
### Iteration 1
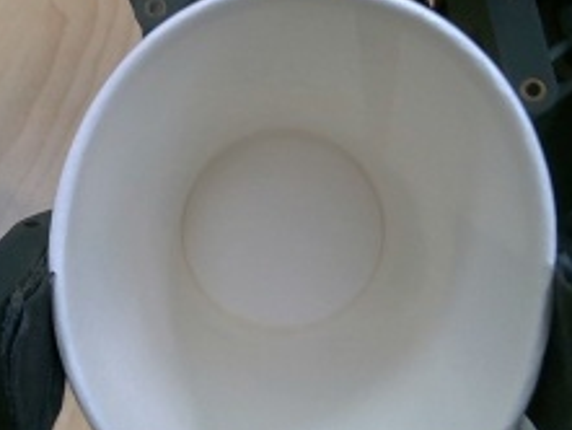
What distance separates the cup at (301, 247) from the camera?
0.144 metres

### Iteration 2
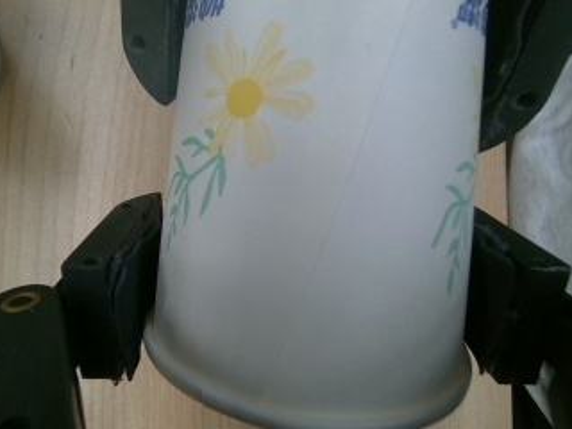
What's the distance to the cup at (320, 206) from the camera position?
0.053 metres
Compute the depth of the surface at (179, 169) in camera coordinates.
0.059 metres
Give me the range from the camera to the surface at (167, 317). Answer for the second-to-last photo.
0.116 metres
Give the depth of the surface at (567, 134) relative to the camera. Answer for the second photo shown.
0.199 metres
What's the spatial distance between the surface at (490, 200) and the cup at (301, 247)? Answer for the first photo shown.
0.059 metres
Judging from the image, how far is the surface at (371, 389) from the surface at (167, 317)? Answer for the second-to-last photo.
0.043 metres
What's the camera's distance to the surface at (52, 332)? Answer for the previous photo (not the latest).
0.078 metres
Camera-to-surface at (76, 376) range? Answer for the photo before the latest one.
0.075 metres
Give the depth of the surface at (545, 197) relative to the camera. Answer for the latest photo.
0.195 metres
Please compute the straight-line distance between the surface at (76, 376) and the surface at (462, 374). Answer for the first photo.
0.060 metres
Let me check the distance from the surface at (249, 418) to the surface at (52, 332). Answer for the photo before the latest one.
0.040 metres
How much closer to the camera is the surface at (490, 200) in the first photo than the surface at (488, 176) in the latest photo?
0.105 metres
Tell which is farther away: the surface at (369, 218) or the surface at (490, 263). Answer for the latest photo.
the surface at (490, 263)
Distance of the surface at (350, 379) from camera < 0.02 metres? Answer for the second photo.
no
